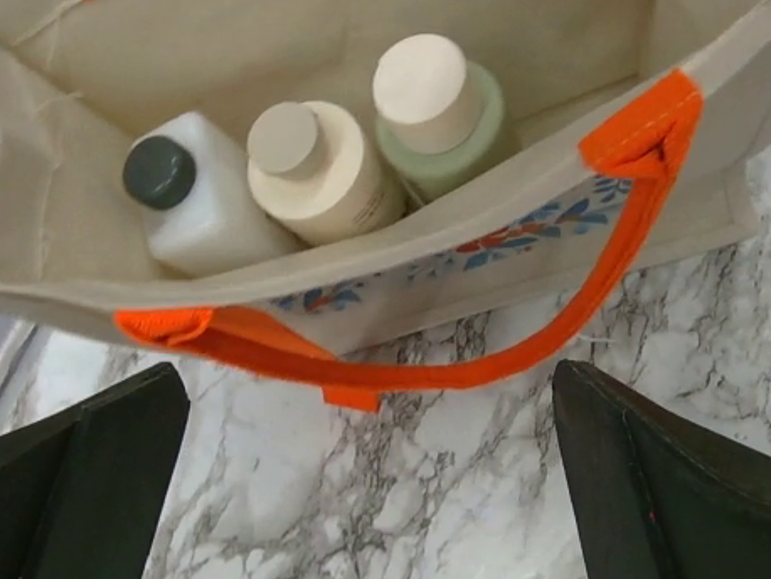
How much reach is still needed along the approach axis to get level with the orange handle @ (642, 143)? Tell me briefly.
76 millimeters along the approach axis.
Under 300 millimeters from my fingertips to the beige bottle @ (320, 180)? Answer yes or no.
Yes
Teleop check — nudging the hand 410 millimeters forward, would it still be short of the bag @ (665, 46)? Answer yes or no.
No
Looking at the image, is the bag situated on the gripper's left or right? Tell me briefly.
Confirmed: right.
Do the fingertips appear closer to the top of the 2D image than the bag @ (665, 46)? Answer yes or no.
No.
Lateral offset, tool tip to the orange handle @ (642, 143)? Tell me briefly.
Close to 79 millimeters right.
